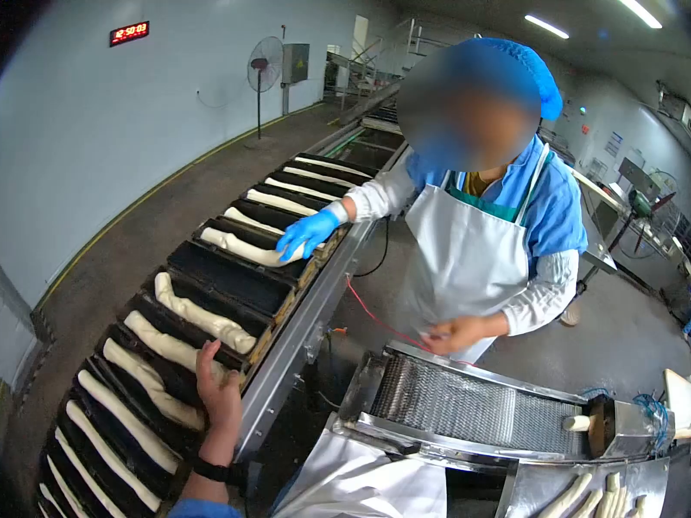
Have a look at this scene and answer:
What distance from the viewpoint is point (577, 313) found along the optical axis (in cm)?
165.2

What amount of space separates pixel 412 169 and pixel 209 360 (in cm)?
58.6

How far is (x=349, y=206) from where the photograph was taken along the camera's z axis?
2.227 ft

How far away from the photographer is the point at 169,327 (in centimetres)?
49.5

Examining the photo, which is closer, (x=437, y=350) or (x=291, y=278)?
(x=437, y=350)

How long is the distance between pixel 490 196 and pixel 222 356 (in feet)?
2.078

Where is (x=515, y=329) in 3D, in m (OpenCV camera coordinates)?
(0.343, 0.141, 0.445)

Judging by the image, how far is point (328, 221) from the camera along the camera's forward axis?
0.641 meters

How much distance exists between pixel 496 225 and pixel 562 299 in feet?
0.737

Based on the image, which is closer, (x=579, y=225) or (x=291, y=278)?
(x=579, y=225)

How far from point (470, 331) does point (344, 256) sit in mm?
411

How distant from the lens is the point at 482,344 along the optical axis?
31.70 inches

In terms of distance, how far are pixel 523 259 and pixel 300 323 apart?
1.700ft

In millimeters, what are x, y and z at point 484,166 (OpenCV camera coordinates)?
(296, -202, 490)

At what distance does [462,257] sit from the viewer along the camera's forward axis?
1.786 ft

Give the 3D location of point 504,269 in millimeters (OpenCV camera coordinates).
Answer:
(341, 20, 498)

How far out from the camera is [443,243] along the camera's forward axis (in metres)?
0.568

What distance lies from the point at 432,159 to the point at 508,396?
64.5 cm

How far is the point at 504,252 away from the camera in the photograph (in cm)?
48.2

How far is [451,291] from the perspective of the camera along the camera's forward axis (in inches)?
23.86
